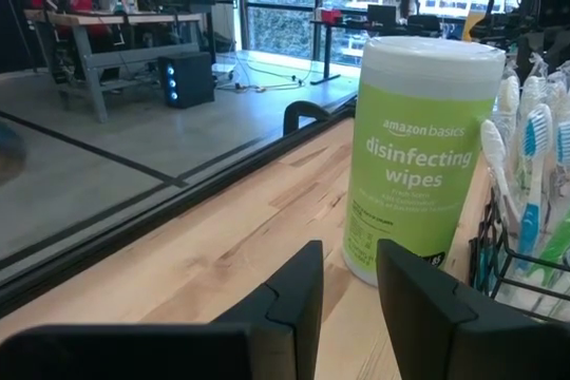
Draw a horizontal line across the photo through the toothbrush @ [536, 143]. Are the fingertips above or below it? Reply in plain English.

In the photo, the fingertips are below the toothbrush @ [536, 143].

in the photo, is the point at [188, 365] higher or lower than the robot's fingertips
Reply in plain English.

In the photo, the point at [188, 365] appears lower than the robot's fingertips.

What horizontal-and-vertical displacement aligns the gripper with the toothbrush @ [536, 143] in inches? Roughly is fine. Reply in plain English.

Needs 5 inches to the right and 1 inch up to point at the toothbrush @ [536, 143].

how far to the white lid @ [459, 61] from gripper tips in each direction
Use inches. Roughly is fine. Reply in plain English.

To get to the white lid @ [459, 61]: 3 inches to the right, 2 inches up and 6 inches forward.

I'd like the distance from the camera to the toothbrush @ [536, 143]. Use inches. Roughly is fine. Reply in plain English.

The depth is 8 inches.

